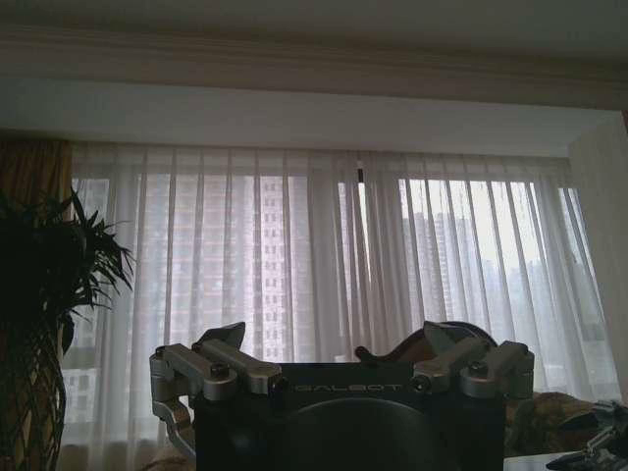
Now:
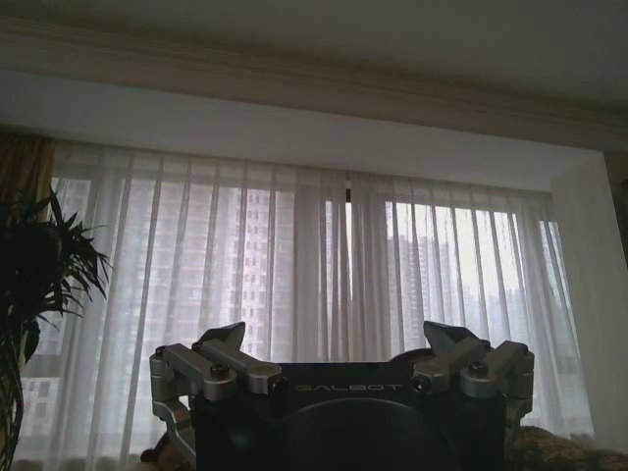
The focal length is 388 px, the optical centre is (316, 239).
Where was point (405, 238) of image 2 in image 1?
[421, 215]
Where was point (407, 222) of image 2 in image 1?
[422, 198]
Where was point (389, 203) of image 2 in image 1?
[402, 181]
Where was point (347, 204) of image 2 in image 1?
[360, 185]
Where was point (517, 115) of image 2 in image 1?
[528, 80]
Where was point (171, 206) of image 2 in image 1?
[187, 199]
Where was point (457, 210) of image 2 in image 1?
[472, 183]
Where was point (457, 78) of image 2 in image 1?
[464, 48]
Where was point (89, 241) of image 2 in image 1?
[112, 237]
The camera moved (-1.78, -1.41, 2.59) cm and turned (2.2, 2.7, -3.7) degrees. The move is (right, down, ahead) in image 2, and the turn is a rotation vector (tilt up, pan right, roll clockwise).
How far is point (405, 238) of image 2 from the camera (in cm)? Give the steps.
Same point in image 1: (421, 215)
Lens distortion: small
Without the rotation = (421, 215) rotated by (-2.2, -2.7, 3.7) degrees = (402, 236)
Parallax in x = 402 − 405 = -3 px, too small to triangulate
Depth by eye ≈ 290.8 cm
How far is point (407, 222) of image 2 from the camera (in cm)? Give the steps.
Same point in image 1: (422, 198)
Lens distortion: small
Without the rotation = (422, 198) rotated by (-2.2, -2.7, 3.7) degrees = (404, 220)
Parallax in x = 404 − 407 = -3 px, too small to triangulate
Depth by eye ≈ 295.0 cm
